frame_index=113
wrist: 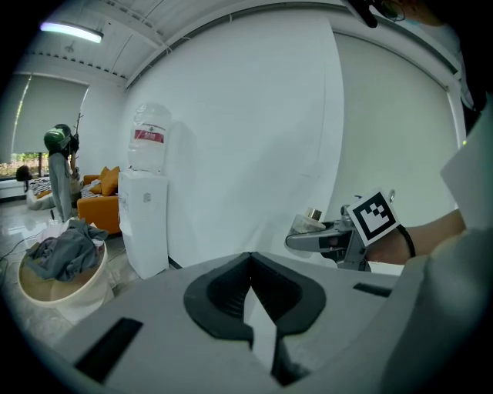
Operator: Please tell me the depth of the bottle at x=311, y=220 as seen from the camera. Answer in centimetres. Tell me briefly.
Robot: 20.9 centimeters from the camera.
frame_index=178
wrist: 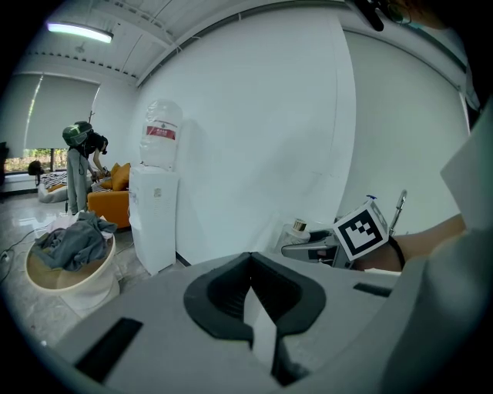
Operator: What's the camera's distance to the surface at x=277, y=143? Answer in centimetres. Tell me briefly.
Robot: Approximately 50.4 centimeters.
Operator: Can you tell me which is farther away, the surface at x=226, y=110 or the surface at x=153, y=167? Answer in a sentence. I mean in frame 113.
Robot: My answer is the surface at x=153, y=167.
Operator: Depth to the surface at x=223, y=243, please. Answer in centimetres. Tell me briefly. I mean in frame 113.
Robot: Around 64.7 centimeters.
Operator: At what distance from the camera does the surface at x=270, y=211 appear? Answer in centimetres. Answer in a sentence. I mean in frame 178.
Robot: The surface at x=270, y=211 sits about 54.5 centimeters away.
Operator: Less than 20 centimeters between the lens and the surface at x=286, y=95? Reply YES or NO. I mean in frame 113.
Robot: NO
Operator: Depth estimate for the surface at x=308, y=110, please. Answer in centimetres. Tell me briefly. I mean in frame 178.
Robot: 42.3 centimeters or so.
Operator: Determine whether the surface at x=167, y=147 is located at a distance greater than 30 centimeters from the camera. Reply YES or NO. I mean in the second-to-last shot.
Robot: YES
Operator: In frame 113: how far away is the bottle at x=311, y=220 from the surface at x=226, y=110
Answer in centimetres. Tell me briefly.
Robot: Looks like 69.7 centimeters.
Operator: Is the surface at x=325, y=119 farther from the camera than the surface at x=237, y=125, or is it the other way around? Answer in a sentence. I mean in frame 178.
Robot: I'd go with the surface at x=237, y=125.
